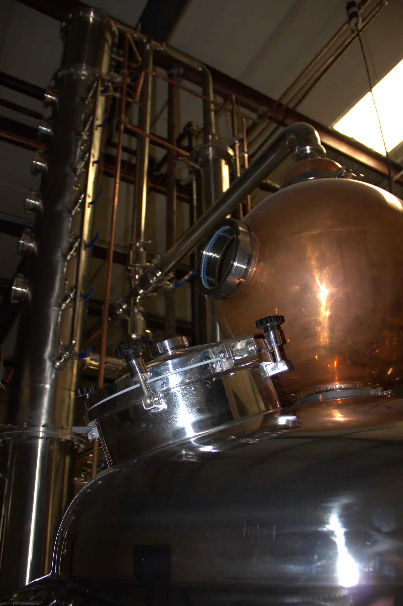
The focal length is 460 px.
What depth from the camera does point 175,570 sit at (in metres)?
0.37

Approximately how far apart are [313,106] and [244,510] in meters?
2.68

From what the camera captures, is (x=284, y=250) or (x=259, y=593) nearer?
(x=259, y=593)

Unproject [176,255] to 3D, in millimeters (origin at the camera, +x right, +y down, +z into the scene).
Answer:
(-69, -132, 1274)

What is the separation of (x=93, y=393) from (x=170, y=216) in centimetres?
118

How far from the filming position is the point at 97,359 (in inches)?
51.8

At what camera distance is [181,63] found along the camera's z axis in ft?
6.88

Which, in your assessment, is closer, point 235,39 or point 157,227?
point 235,39

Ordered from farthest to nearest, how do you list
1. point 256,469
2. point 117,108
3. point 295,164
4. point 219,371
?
point 117,108, point 295,164, point 219,371, point 256,469

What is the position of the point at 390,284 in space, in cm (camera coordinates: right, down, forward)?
(25, -2, 62)

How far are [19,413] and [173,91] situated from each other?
1.57 meters

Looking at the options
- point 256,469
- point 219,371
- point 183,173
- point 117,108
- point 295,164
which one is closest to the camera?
point 256,469

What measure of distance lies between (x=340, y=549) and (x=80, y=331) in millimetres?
1019

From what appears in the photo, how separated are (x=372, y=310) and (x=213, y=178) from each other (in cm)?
113

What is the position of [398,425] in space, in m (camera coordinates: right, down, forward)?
(0.19, 0.12, 0.44)

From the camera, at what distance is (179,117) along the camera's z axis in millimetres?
2520

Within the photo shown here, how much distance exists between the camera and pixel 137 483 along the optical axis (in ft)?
1.53

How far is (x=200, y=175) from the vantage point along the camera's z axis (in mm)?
1724

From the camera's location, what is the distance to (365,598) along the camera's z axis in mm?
310

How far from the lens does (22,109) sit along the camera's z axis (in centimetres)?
226

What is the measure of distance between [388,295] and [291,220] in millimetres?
167

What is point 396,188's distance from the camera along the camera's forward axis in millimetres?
3322

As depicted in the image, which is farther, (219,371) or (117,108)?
(117,108)
